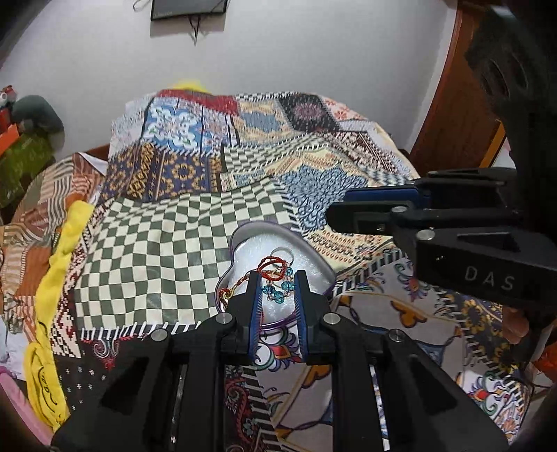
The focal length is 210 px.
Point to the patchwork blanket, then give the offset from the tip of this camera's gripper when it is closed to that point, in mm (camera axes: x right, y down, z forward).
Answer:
(157, 243), offset (-127, -14, 66)

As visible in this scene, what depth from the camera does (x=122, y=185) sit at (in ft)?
0.90

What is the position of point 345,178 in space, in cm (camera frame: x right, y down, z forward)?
(9.7, -6.8, 30.0)

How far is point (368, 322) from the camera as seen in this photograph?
150 millimetres

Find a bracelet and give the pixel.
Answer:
(277,278)

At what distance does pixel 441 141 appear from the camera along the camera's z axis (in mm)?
1416

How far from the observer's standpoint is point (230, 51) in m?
0.89

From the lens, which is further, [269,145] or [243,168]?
[269,145]

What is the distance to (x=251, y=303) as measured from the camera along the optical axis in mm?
90

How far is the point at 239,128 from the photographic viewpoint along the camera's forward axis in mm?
484

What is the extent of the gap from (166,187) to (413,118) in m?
2.23

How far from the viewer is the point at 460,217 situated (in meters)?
0.06

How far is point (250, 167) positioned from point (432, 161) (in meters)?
1.97

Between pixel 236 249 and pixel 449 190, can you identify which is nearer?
pixel 449 190

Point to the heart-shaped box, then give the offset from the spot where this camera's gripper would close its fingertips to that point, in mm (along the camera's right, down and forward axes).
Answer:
[244, 240], offset (-33, -19, 70)

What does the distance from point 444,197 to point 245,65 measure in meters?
1.30

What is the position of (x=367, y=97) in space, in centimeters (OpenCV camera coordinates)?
(68.9, -99.6, 135.8)

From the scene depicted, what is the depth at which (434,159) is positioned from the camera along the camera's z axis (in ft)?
5.04

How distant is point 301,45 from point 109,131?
4.252 feet

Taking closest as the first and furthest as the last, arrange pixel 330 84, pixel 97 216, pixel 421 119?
pixel 97 216
pixel 330 84
pixel 421 119
